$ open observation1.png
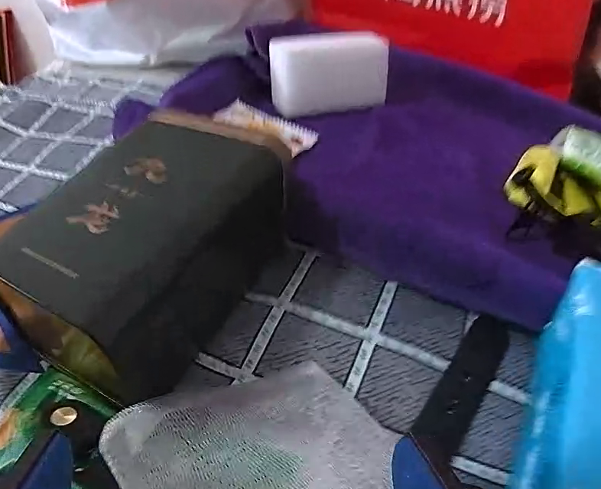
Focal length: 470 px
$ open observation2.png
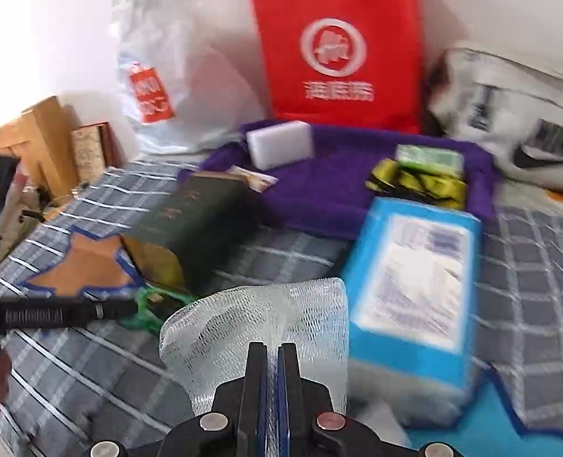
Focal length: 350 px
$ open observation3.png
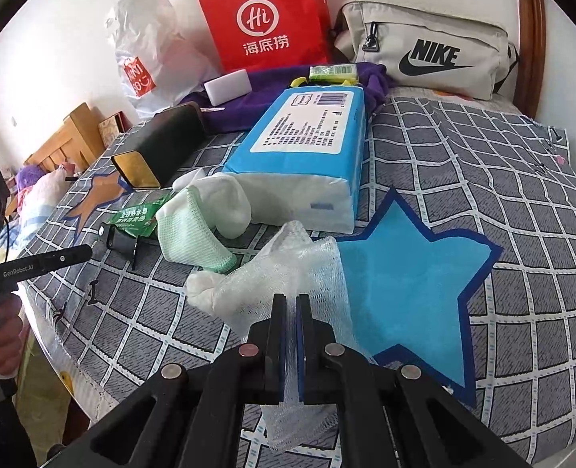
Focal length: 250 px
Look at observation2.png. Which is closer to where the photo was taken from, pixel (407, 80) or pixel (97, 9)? pixel (407, 80)
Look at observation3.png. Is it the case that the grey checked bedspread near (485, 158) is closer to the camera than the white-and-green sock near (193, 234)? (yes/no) no
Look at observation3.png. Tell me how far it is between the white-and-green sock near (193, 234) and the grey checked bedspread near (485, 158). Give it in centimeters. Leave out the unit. 29.2
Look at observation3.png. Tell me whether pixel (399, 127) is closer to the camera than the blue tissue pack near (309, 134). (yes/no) no
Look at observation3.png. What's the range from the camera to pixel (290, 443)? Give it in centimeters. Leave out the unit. 9.2
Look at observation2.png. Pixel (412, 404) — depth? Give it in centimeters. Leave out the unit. 18.2
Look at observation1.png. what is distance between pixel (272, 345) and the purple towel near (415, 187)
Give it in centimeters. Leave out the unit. 13.2
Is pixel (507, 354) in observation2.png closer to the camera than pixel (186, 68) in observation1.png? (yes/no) yes
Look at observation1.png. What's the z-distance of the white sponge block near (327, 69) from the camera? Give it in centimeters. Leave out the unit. 30.6
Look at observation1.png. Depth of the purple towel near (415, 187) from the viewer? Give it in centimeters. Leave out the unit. 27.0
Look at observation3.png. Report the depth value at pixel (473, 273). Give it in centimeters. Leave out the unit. 12.4
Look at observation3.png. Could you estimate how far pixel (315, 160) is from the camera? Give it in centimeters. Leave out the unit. 14.7
